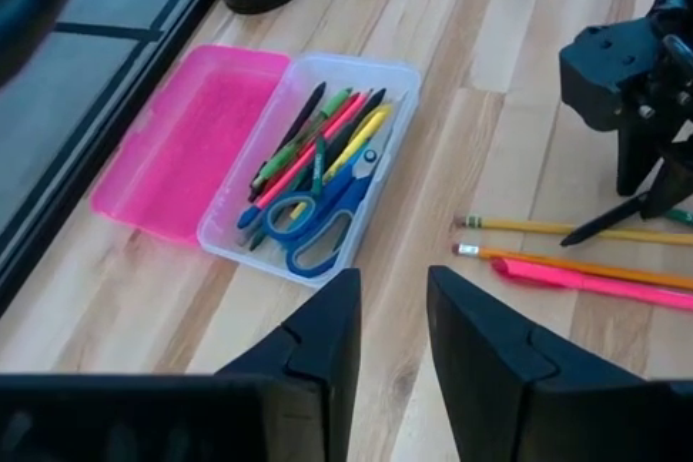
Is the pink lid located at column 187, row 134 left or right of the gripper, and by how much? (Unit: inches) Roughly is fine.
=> 8 inches left to line up with the pink lid located at column 187, row 134.
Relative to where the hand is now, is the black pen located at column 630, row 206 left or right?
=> For the black pen located at column 630, row 206, it's right.
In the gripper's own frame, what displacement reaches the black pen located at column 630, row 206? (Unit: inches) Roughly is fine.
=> Measured from the fingertips in the gripper frame, the black pen located at column 630, row 206 lies 7 inches right, 2 inches down and 9 inches forward.
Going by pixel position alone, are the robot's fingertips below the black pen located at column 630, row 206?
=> Yes.
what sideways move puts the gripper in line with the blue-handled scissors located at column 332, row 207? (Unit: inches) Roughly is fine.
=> 1 inch left, approximately.
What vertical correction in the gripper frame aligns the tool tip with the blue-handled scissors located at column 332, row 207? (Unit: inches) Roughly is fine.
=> The gripper's vertical error to the blue-handled scissors located at column 332, row 207, expressed in its own frame, is 3 inches down.
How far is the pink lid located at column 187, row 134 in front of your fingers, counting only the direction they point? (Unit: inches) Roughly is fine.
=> About 16 inches along the axis.
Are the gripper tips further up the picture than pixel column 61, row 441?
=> Yes.
